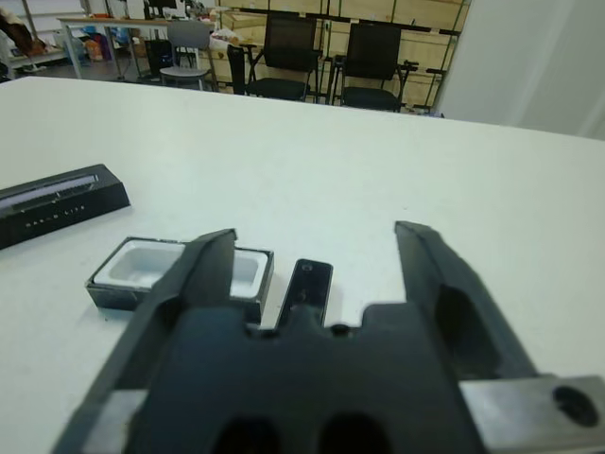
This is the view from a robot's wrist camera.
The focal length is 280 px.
The camera is separated from the spot at pixel x=523, y=295 by 22.7 cm.
The distance from the camera to the spot at pixel x=505, y=133 is 59.9 cm.
Ranking the spot at pixel x=139, y=174 and the spot at pixel x=540, y=277 by depth, the farther comes out as the spot at pixel x=139, y=174.
Seen from the camera, of the spot at pixel x=541, y=43 and the spot at pixel x=262, y=260 the further one is the spot at pixel x=541, y=43.
The spot at pixel x=540, y=277 and the spot at pixel x=523, y=295 sit about 3.7 cm from each other.
The actual distance between the spot at pixel x=541, y=43 and the spot at pixel x=262, y=260 is close to 302.8 cm.
Along the camera's viewing axis, the spot at pixel x=55, y=306 is 17.5 cm out.
